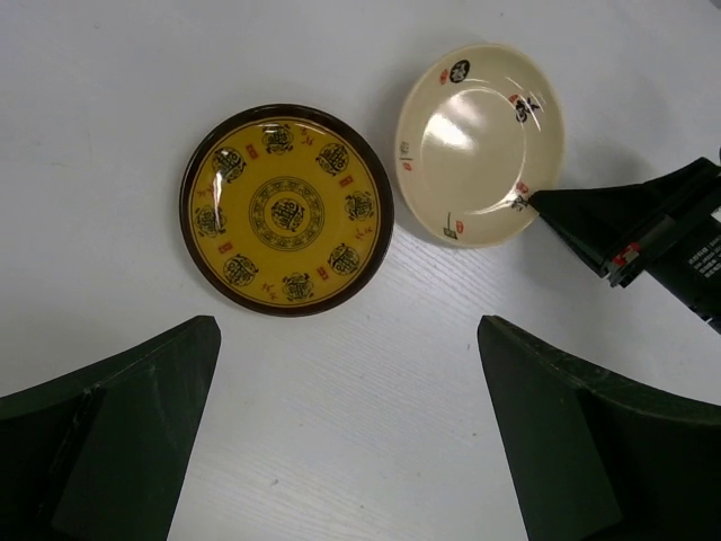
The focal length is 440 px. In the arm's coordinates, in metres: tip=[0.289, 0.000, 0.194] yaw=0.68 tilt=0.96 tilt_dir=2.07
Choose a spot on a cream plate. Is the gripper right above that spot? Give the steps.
Cream plate: at (479, 135)
Where the gripper would land: (294, 309)
Error right in the image ≈ 0.149 m
Error up in the image ≈ 0.140 m
Image right, in the arm's axes = (cos(yaw), sin(yaw)) = (cos(0.68), sin(0.68)) = (0.778, 0.629)
Image up, in the arm's axes = (-sin(yaw), cos(yaw)) = (-0.629, 0.778)
Move = error right × image right + error up × image up = 0.149 × (0.778, 0.629) + 0.140 × (-0.629, 0.778) = (0.028, 0.203) m
Target = tip + move = (0.289, 0.000) + (0.028, 0.203) = (0.317, 0.203) m
Distance to move = √(0.028² + 0.203²) = 0.205 m
Lined up (within 0.02 m)? 0.205 ≥ 0.02, so no
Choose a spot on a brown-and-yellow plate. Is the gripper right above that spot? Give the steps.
Brown-and-yellow plate: at (286, 197)
Where the gripper would land: (294, 309)
Error right in the image ≈ -0.006 m
Error up in the image ≈ 0.082 m
Image right, in the arm's axes = (cos(yaw), sin(yaw)) = (cos(0.68), sin(0.68)) = (0.778, 0.629)
Image up, in the arm's axes = (-sin(yaw), cos(yaw)) = (-0.629, 0.778)
Move = error right × image right + error up × image up = -0.006 × (0.778, 0.629) + 0.082 × (-0.629, 0.778) = (-0.056, 0.060) m
Target = tip + move = (0.289, 0.000) + (-0.056, 0.060) = (0.233, 0.060) m
Distance to move = √((-0.056)² + 0.060²) = 0.082 m
Lined up (within 0.02 m)? 0.082 ≥ 0.02, so no
